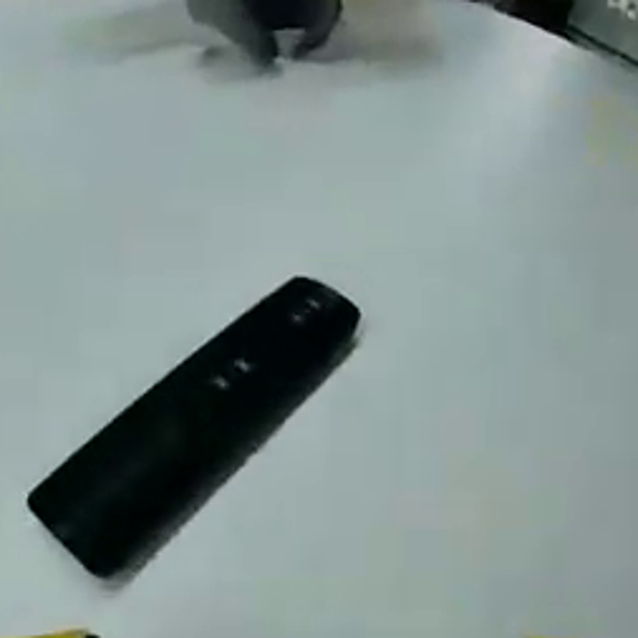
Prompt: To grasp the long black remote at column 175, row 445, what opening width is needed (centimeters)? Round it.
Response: Best guess: 4 centimeters.

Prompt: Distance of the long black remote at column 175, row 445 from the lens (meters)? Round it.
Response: 0.17 meters or so.

